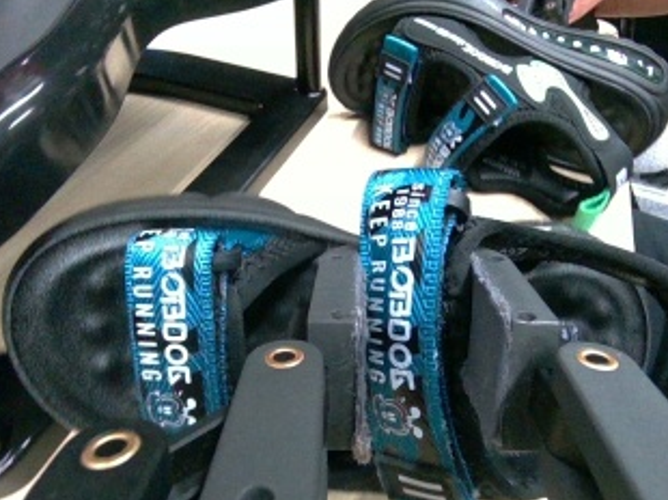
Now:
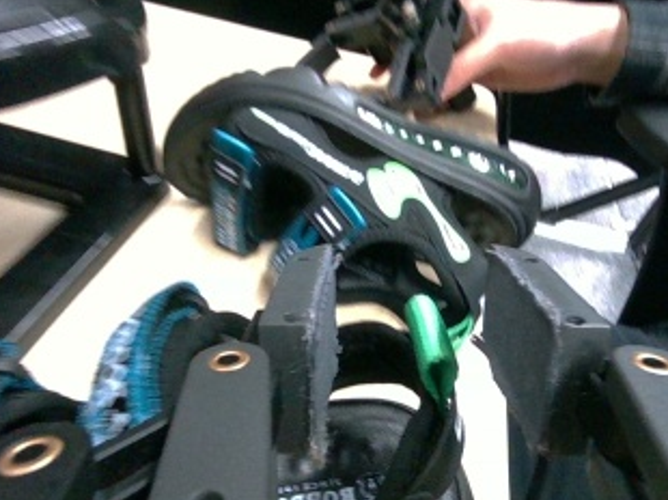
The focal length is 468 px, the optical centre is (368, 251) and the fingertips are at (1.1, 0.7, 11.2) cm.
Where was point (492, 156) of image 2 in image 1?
[630, 52]
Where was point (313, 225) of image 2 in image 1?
[471, 106]
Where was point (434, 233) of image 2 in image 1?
[575, 116]
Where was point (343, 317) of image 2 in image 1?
[484, 204]
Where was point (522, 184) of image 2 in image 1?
[659, 78]
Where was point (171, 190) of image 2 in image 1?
[329, 106]
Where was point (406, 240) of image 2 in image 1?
[550, 120]
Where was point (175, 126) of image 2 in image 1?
[343, 39]
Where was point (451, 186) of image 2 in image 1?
[590, 80]
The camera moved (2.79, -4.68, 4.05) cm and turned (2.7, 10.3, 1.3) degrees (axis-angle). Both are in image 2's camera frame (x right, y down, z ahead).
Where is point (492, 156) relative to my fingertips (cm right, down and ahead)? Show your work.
In image 1: (630, 52)
Lens distortion: small
With the camera's turn undone = (630, 52) rotated by (-2.7, -10.3, -1.3) degrees = (521, 87)
Disparity in y = 87 - 156 = -69 px
Pixels from centre = 87 - 251 = -164 px
Depth = (focal length * move down - pixels from centre * move ahead) / disparity = (468 * (-4.68) - (-164) * 4.05) / (-69) = (-2190.24 - (-664.2)) / (-69) = -1526.04 / (-69) = 22.1 cm
Right of the camera = (x - centre x) * depth / focal length = (492 - 368) * 22.1 / 468 = 5.9 cm
Down from the camera = (y - centre y) * depth / focal length = (156 - 251) * 22.1 / 468 = -4.5 cm
Offset = (right, down, depth) - fingertips = (5.9, -4.5, 22.1) - (1.1, 0.7, 11.2) = (4.8, -5.2, 10.9) cm
Between the fingers? no
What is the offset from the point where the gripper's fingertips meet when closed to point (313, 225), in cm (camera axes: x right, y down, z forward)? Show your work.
In image 1: (471, 106)
Lens distortion: small
With the camera's turn undone = (471, 106) rotated by (-2.7, -10.3, -1.3) degrees = (382, 132)
Disparity in y = 132 - 225 = -93 px
Pixels from centre = 132 - 251 = -119 px
Depth = (focal length * move down - pixels from centre * move ahead) / disparity = (468 * (-4.68) - (-119) * 4.05) / (-93) = (-2190.24 - (-481.95)) / (-93) = -1708.29 / (-93) = 18.4 cm
Right of the camera = (x - centre x) * depth / focal length = (313 - 368) * 18.4 / 468 = -2.2 cm
Down from the camera = (y - centre y) * depth / focal length = (225 - 251) * 18.4 / 468 = -1.0 cm
Offset = (right, down, depth) - fingertips = (-2.2, -1.0, 18.4) - (1.1, 0.7, 11.2) = (-3.3, -1.7, 7.2) cm
Between the fingers? no
